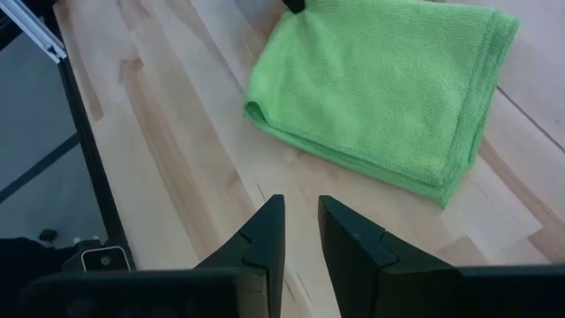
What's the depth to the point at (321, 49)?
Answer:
283 mm
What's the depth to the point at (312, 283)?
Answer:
241 mm
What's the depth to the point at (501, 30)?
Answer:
238 mm
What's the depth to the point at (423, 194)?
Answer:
231 mm
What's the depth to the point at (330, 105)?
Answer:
269 mm
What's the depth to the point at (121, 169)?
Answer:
325 mm
